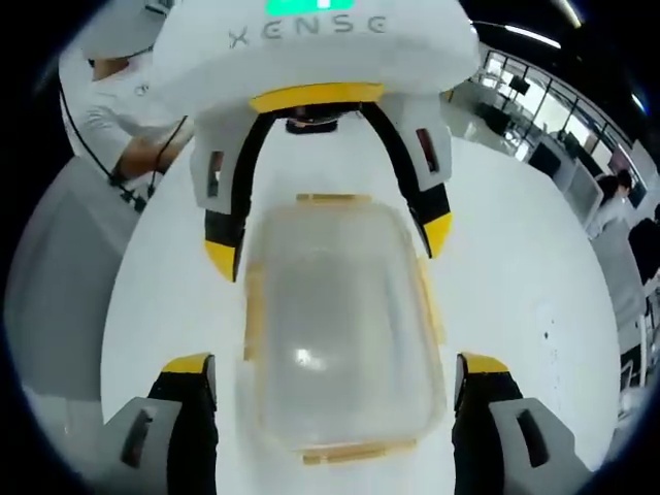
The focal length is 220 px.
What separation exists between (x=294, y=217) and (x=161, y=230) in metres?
0.188

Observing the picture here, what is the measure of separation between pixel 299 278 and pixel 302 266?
0.046 feet

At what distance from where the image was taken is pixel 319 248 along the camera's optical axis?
0.231 m

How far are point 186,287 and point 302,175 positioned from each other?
21.0 centimetres

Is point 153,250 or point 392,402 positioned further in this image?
point 153,250

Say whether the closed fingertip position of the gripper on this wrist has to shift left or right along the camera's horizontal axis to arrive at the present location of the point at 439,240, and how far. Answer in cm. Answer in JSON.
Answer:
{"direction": "right", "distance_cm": 6.0}

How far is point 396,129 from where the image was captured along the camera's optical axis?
0.257 ft

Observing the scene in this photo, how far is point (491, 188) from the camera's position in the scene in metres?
0.347

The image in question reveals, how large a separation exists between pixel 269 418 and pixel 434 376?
15.1 cm

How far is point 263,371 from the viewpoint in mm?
159

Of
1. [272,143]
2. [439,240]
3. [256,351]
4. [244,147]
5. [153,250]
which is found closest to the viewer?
[244,147]

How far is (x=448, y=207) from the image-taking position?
11.5 centimetres

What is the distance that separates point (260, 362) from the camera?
0.537ft

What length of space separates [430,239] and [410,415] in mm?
151

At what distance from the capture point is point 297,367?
6.46 inches

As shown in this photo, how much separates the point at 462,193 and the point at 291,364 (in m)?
0.357

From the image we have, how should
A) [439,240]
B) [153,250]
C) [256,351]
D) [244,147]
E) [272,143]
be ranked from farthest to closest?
[272,143] > [153,250] > [256,351] > [439,240] > [244,147]

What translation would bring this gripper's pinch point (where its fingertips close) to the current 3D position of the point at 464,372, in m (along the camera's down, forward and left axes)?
(0.003, -0.046, -0.053)

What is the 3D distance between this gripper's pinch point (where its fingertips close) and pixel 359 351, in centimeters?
5.8

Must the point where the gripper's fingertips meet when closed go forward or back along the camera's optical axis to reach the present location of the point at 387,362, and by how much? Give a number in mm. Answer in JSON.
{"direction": "forward", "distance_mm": 45}

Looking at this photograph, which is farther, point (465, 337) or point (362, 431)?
point (465, 337)

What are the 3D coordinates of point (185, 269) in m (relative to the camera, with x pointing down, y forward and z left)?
(0.017, 0.202, 0.165)

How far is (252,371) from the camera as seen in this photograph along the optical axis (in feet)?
0.521

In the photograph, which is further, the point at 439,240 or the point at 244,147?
the point at 439,240

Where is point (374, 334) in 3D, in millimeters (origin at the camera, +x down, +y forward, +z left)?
(73, 186, -37)

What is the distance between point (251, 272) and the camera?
0.208 m

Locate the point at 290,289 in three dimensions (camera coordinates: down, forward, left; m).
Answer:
(0.033, 0.202, 0.041)
